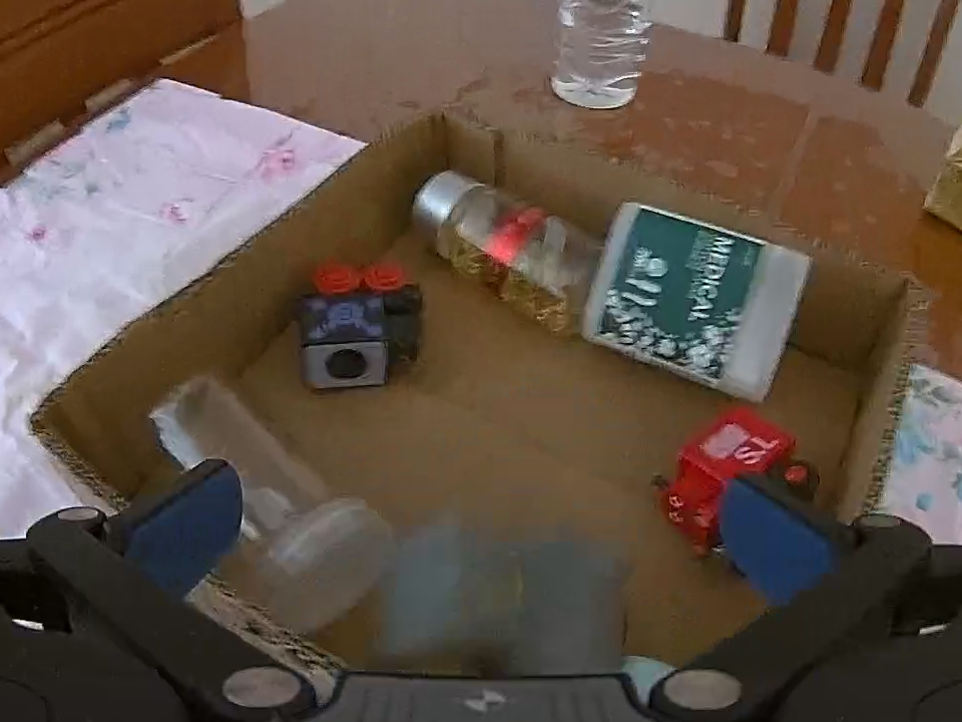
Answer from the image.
Width-wise, the white green-labelled bottle at (695, 309) comes in at 8.3 centimeters.
The camera sees the capsule bottle at (498, 239) at a depth of 32.2 centimeters.
Between the black cube toy at (354, 327) and the white green-labelled bottle at (695, 309), the distance is 13.5 centimeters.
